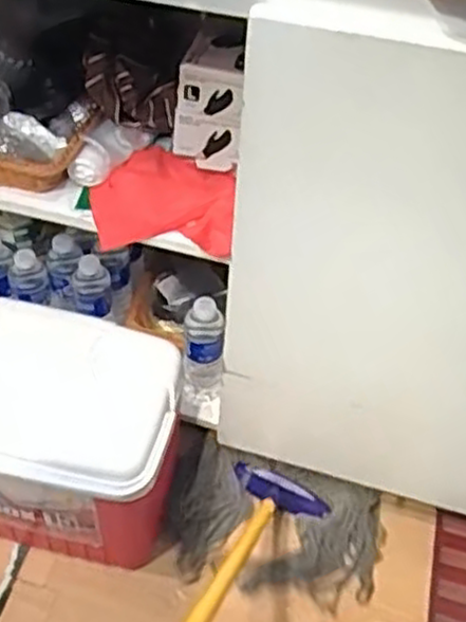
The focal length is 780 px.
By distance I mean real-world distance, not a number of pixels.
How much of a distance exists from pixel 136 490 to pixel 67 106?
1.613 feet

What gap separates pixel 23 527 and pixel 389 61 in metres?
0.82

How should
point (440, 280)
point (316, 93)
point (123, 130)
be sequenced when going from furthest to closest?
1. point (123, 130)
2. point (440, 280)
3. point (316, 93)

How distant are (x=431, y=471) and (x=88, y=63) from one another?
0.73 meters

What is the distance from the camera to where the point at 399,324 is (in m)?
0.98

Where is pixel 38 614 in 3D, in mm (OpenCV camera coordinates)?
(-284, 437, 1186)

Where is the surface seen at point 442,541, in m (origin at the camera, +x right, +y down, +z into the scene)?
(0.318, 0.346, 1.260)

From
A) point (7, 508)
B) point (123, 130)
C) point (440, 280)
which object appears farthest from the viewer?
point (7, 508)

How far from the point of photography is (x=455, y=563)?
4.071ft

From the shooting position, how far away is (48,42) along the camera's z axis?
3.342 feet

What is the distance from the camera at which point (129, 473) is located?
97.8 centimetres

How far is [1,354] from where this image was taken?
40.98 inches

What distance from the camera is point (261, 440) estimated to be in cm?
122.2

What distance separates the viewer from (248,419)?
117.9 centimetres

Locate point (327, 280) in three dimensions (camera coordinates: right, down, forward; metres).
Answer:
(0.114, -0.038, 0.958)

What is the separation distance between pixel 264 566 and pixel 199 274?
1.472ft

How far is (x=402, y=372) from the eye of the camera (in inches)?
41.09

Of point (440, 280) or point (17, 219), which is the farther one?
point (17, 219)

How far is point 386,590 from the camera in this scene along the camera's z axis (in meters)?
1.21

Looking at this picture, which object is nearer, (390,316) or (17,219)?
(390,316)

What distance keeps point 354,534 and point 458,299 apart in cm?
48.6

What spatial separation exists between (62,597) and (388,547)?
491 mm

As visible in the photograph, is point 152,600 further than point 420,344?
Yes
